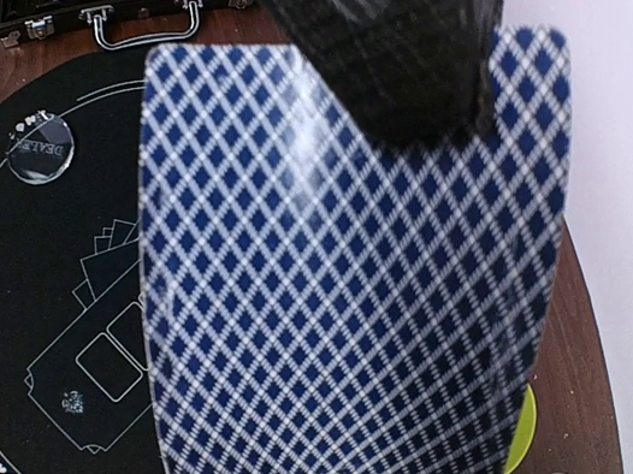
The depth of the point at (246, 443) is 0.060 meters.
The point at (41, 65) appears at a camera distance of 0.297 meters.
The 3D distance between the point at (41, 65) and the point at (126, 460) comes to 0.350 meters.
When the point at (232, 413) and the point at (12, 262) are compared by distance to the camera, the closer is the point at (232, 413).
